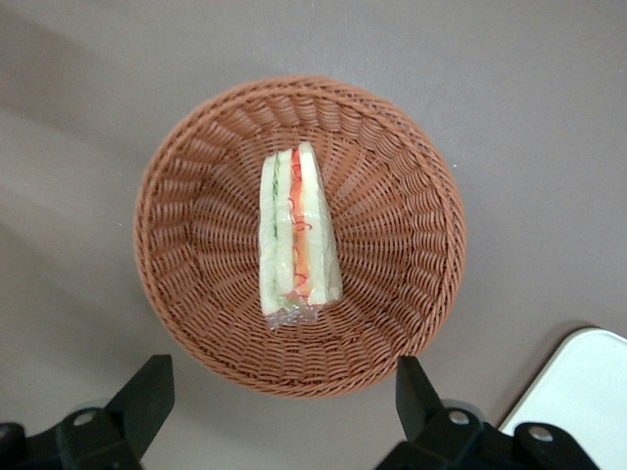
(1) what's the camera-frame offset from the cream tray at (578,393) to the round reddish-brown wicker basket at (411,186) (left/right, up/down, forward/back)?
A) left by 197 millimeters, then down by 213 millimeters, then back by 68 millimeters
B) right by 197 millimeters, then down by 213 millimeters, then back by 68 millimeters
C) right by 197 millimeters, then up by 213 millimeters, then back by 68 millimeters
D) left by 197 millimeters, then up by 213 millimeters, then back by 68 millimeters
Solution: D
(2) The cream tray at (578,393) won't move. To reach it, does the sandwich go up or down in the image?
A) up
B) down
Solution: B
(3) For the sandwich to end up at the cream tray at (578,393), does it shift right or left?
A) left
B) right
Solution: B
(4) Along the gripper's pointing axis, does a displacement of 300 millimeters bring the fingertips beyond the plane level with the sandwich?
A) Yes
B) No
Solution: A
